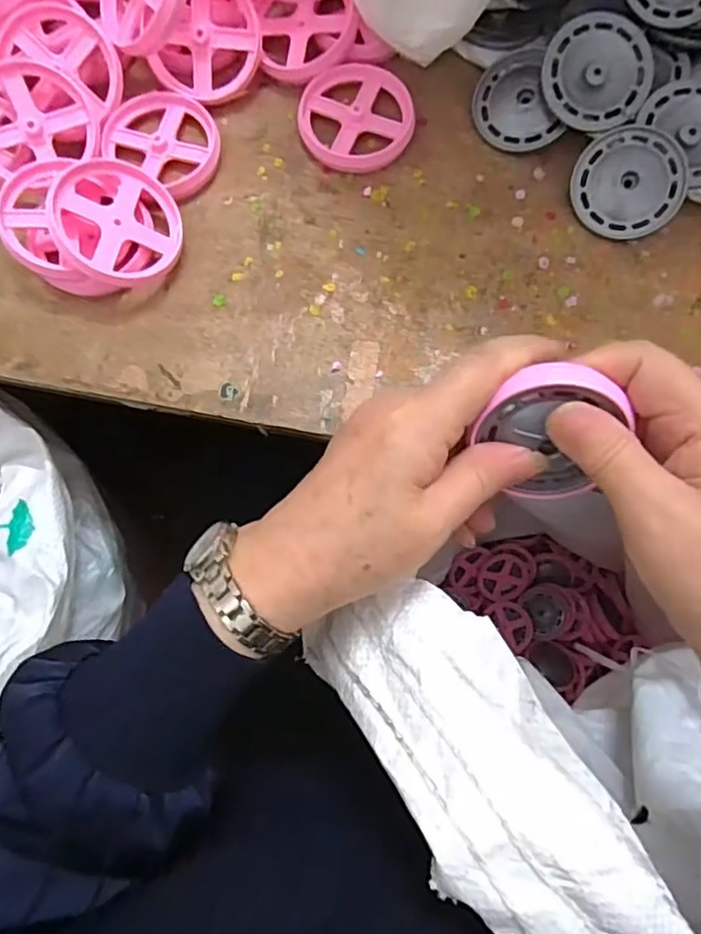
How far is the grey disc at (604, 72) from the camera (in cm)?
33.2
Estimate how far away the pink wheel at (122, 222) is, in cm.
32.0
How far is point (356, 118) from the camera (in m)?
0.35
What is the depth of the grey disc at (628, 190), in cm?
33.4
